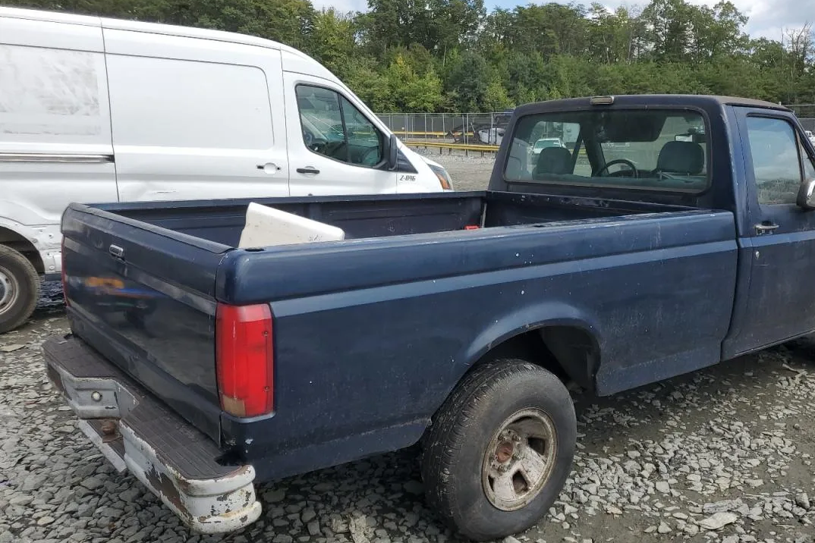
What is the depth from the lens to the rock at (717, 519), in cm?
338.3
